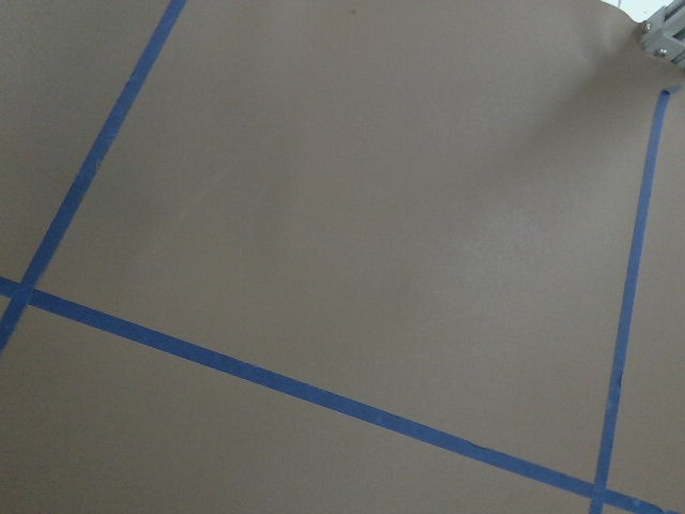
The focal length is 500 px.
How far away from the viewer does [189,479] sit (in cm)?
29.4

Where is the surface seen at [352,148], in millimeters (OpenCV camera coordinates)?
(7, -81, 363)

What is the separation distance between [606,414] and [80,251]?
0.37 m

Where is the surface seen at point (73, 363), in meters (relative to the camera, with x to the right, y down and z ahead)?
(-0.160, 0.061, 0.294)

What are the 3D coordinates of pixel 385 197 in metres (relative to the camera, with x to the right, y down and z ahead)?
(0.031, -0.045, 0.360)

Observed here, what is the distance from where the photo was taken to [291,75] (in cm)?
36.6

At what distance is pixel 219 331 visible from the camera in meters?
0.32

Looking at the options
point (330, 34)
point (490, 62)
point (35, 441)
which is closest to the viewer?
point (35, 441)

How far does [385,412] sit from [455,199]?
162 millimetres

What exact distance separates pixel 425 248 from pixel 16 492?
0.29 meters

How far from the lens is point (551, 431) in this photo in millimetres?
347

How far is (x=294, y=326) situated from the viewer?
32.6 centimetres

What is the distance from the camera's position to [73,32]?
13.30 inches

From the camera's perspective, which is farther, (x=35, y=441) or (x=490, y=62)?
(x=490, y=62)

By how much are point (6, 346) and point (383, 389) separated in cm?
22.9

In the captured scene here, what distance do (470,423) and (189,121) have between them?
280mm

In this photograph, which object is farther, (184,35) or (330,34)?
(330,34)

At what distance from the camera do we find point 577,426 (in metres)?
0.35

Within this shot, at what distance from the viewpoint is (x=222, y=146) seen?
1.124 feet

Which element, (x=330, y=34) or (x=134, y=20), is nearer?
(x=134, y=20)

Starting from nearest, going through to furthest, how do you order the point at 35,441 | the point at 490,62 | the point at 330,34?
the point at 35,441 < the point at 330,34 < the point at 490,62

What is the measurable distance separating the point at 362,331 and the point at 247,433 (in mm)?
97

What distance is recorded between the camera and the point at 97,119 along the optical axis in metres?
0.33
